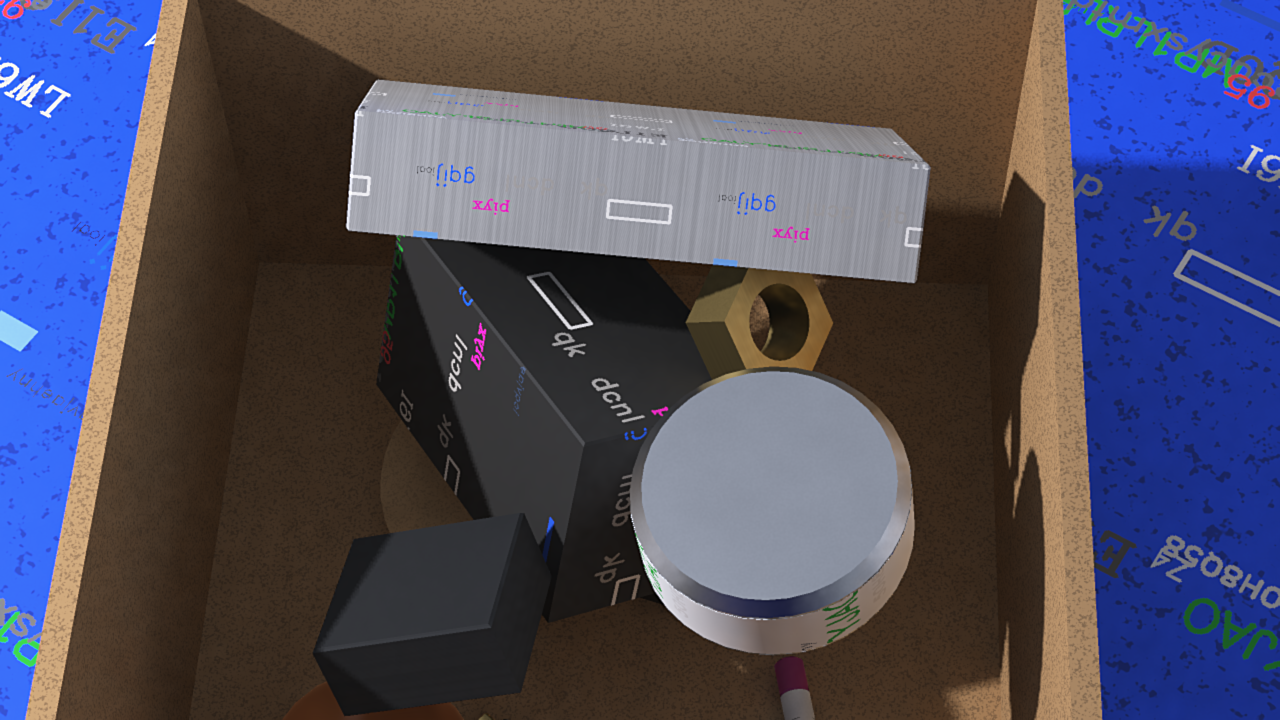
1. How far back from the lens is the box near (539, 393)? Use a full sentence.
The box near (539, 393) is at a depth of 820 mm.
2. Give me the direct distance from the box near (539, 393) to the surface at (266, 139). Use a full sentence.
A straight line from the box near (539, 393) to the surface at (266, 139) would be 190 mm long.
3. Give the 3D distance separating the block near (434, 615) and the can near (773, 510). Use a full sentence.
Between the block near (434, 615) and the can near (773, 510), the distance is 109 mm.
